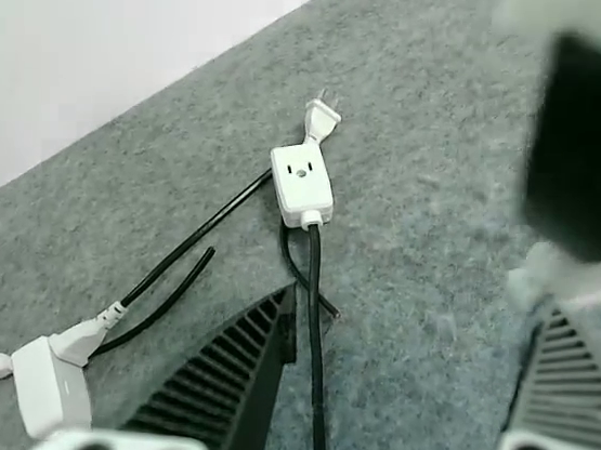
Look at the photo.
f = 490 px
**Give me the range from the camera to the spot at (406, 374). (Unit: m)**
Roughly 0.202 m.

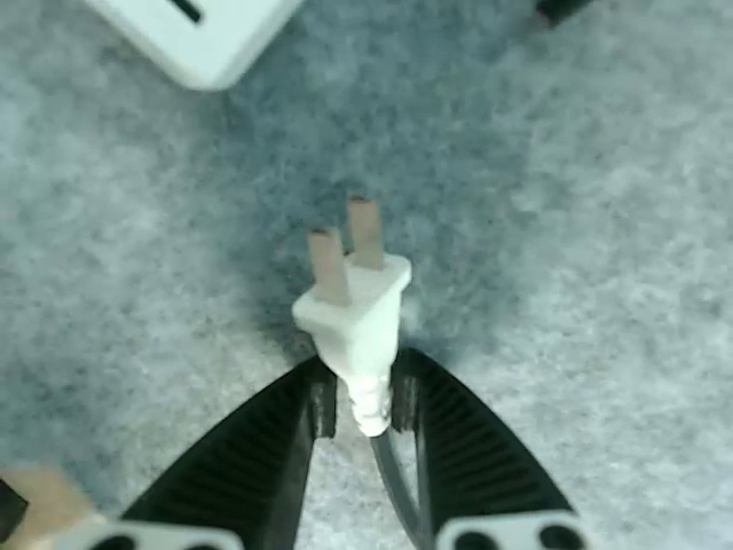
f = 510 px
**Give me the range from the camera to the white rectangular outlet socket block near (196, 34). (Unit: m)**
Roughly 0.077 m.

